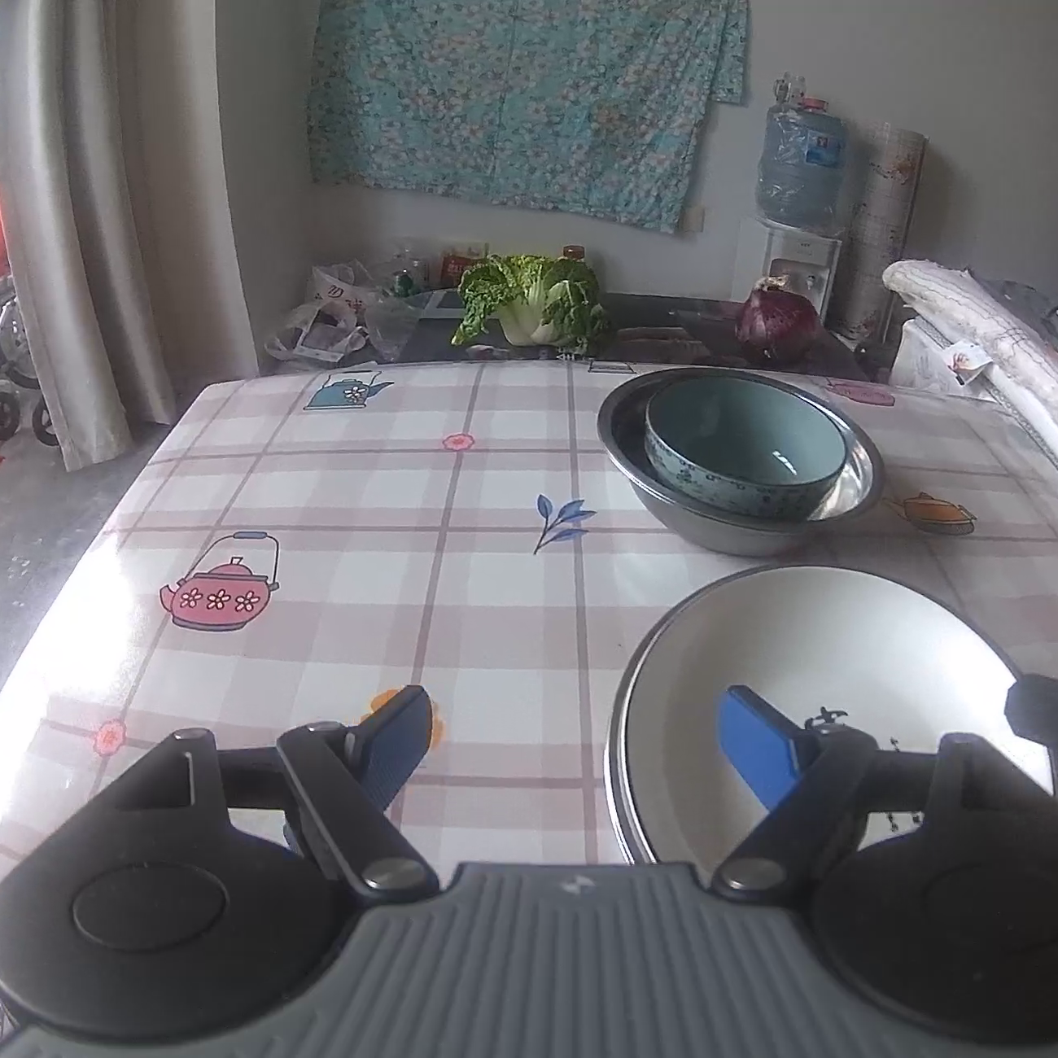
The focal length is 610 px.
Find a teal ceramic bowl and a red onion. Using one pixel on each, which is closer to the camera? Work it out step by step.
Teal ceramic bowl: pixel (734, 442), depth ≈ 35.6 cm
Red onion: pixel (780, 321), depth ≈ 59.1 cm
Depths: 35.6 < 59.1
Closer to the camera: teal ceramic bowl
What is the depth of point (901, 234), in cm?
163.0
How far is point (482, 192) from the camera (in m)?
1.699
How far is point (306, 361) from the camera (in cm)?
154.8
